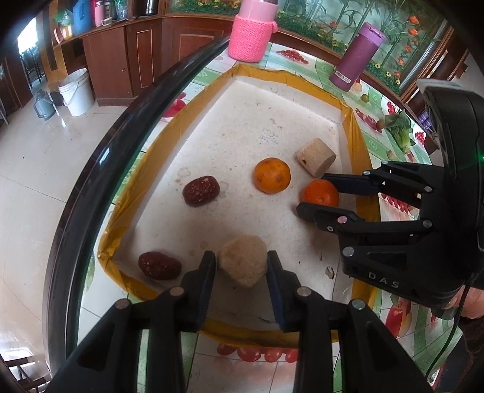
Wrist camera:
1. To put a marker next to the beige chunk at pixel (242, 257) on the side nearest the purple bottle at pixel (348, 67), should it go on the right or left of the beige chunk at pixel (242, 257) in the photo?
right
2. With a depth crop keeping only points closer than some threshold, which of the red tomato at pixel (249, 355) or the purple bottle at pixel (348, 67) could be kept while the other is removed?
the red tomato
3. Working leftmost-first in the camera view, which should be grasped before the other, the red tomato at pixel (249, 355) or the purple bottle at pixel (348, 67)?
the red tomato
